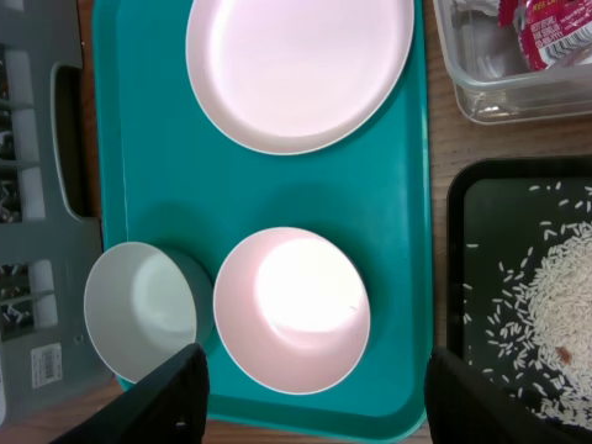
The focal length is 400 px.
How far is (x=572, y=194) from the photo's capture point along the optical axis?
252 mm

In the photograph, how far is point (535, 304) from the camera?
263mm

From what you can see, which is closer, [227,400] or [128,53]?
[227,400]

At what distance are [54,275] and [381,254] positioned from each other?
11.47 inches

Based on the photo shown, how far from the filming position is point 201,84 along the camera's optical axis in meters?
0.34

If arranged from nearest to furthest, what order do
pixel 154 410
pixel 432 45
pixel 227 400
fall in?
pixel 154 410 < pixel 432 45 < pixel 227 400

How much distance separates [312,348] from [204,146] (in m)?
0.20

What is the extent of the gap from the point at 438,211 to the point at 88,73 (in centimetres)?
36.9

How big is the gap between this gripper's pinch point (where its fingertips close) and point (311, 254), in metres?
0.22

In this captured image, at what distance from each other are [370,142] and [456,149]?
2.47 inches

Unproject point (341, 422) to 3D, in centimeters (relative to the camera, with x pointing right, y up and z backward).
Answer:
(3.6, -16.0, -31.7)

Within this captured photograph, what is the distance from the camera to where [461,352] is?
0.929 ft

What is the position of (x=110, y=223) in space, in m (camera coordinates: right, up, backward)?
(-0.178, -0.002, -0.394)

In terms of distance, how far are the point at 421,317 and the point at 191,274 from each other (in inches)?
7.18

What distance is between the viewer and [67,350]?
371 millimetres

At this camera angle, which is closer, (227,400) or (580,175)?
(580,175)

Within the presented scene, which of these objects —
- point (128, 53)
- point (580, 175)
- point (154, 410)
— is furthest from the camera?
point (128, 53)

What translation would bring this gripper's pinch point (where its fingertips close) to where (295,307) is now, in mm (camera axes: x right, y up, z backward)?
(-4, -35, -232)

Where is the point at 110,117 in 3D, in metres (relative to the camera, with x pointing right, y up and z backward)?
(-0.179, 0.101, -0.393)

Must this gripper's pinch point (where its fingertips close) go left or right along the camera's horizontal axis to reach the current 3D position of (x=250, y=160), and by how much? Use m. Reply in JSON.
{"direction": "left", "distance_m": 0.042}

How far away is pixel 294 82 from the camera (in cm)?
31.9

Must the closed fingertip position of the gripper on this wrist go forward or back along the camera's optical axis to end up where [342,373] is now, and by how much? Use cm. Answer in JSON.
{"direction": "forward", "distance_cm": 18.2}

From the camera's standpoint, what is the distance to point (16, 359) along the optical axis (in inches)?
13.14

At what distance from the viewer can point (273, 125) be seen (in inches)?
12.82

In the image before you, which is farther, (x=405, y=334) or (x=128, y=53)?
(x=128, y=53)

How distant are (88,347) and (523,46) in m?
0.43

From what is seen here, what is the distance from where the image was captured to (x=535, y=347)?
26.4cm
